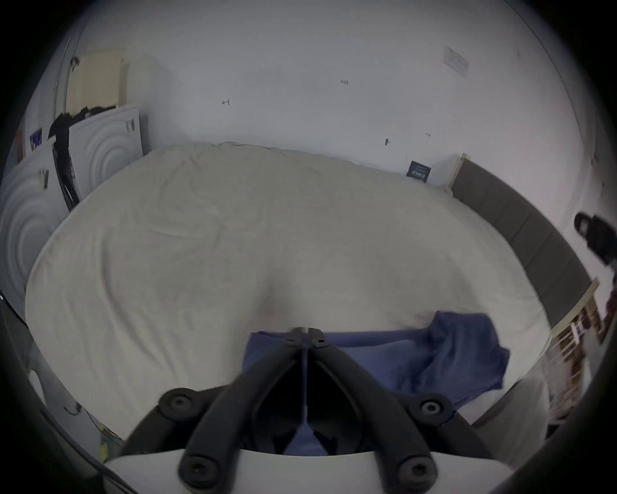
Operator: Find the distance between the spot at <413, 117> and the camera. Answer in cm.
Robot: Approximately 82.0 cm.
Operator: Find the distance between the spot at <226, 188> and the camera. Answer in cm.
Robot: Approximately 46.4 cm.
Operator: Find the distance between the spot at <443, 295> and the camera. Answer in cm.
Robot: Approximately 31.7 cm.
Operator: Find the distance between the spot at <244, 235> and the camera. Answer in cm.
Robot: Approximately 34.1 cm.
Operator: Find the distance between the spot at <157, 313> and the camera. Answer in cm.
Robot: Approximately 19.3 cm.
